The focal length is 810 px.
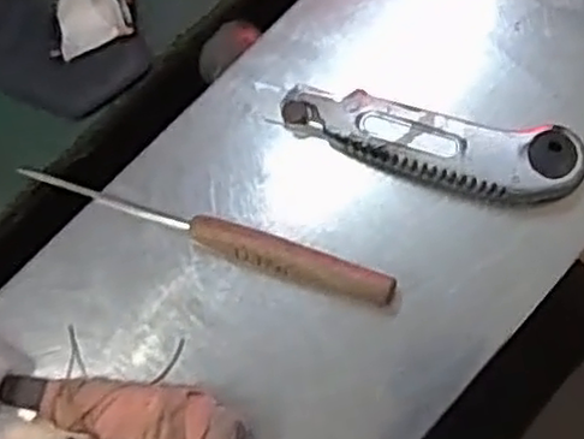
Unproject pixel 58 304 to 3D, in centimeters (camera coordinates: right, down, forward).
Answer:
(-10.9, 3.9, 41.8)

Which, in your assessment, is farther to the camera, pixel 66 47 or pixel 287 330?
pixel 66 47

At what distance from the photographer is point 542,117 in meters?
0.39

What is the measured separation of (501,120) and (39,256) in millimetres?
236

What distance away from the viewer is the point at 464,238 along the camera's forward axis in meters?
0.39

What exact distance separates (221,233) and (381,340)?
0.09 metres

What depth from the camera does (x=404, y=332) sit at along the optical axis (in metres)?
0.39

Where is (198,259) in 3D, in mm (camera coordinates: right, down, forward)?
(-42, 18, 401)

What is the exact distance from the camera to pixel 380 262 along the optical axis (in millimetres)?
393

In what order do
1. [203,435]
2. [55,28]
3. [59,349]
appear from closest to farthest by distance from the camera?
[203,435] → [59,349] → [55,28]

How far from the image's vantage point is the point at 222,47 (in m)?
0.46

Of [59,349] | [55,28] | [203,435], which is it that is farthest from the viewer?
[55,28]

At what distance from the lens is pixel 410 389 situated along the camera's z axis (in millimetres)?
380

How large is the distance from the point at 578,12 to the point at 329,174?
0.16 metres

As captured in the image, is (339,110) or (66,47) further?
(66,47)

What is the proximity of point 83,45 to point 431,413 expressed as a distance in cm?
26.5

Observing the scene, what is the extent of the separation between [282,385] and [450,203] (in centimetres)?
11.6

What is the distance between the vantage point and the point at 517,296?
15.04 inches

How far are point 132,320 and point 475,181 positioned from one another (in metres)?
0.17

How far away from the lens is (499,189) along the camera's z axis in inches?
14.68

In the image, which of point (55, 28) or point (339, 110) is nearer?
point (339, 110)

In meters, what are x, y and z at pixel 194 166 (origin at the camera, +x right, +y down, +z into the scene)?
(-0.047, -0.027, 0.420)

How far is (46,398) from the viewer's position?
399 mm
